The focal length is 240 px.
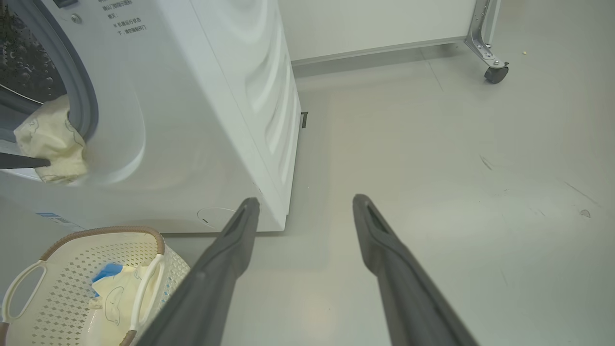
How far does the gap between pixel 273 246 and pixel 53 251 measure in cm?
43.0

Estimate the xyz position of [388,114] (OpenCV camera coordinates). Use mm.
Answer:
(245, -175, 704)

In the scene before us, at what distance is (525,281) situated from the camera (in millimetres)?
390

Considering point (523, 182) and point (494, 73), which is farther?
point (494, 73)

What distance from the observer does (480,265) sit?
418mm

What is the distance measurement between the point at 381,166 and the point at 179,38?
0.498 metres

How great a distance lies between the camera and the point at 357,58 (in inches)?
36.44

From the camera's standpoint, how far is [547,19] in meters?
0.883

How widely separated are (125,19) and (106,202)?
0.395 meters

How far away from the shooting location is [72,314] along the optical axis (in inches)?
17.99

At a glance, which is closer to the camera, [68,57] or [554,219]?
[68,57]

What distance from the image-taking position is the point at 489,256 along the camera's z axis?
0.424 m

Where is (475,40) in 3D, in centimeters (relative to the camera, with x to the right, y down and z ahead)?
(54.9, -43.2, 75.0)

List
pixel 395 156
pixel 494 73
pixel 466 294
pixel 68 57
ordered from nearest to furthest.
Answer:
pixel 68 57 < pixel 466 294 < pixel 395 156 < pixel 494 73

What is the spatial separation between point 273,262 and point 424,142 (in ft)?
1.551

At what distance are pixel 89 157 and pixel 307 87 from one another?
0.671 meters

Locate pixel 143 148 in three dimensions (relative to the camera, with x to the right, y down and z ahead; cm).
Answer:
(-21.6, -3.3, 31.3)

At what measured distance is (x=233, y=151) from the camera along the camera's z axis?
307 mm

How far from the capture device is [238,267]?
0.269ft

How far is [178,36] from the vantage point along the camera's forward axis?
0.204 metres

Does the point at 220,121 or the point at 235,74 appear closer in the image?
the point at 220,121

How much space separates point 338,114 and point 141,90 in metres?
0.582

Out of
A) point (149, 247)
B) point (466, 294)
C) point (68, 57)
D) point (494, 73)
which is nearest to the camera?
point (68, 57)
